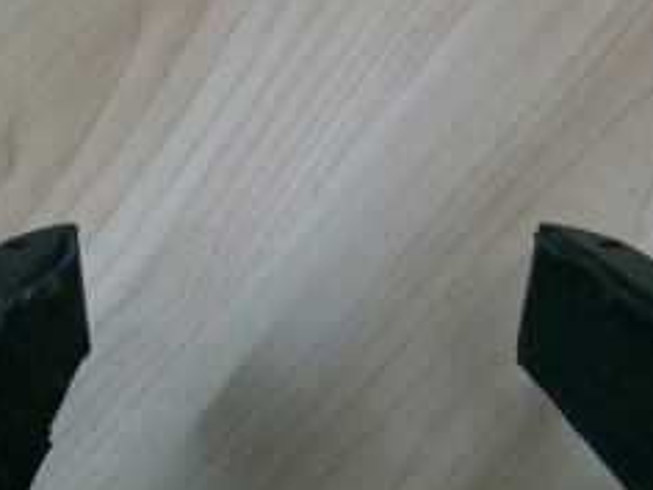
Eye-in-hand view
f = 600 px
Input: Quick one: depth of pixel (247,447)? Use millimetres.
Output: Close to 114 mm.
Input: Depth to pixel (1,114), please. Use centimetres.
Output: Roughly 15.8 cm.
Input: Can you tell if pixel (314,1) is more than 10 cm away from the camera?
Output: Yes.
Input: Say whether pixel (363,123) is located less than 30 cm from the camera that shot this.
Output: Yes.
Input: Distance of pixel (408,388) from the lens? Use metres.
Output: That's 0.115 m.
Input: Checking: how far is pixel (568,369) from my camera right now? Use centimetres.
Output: Looks like 9.0 cm.
